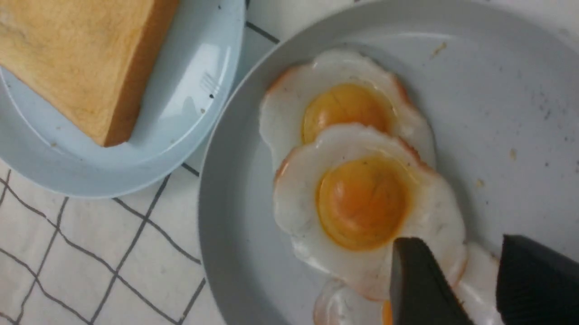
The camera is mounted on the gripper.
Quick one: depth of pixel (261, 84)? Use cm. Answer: 18.8 cm
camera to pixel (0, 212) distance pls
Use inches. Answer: 10.3 in
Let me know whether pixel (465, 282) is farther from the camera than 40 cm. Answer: no
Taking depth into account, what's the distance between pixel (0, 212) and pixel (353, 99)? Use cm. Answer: 23.5 cm
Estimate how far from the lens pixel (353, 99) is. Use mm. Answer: 180 mm
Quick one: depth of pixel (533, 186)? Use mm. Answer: 173 mm
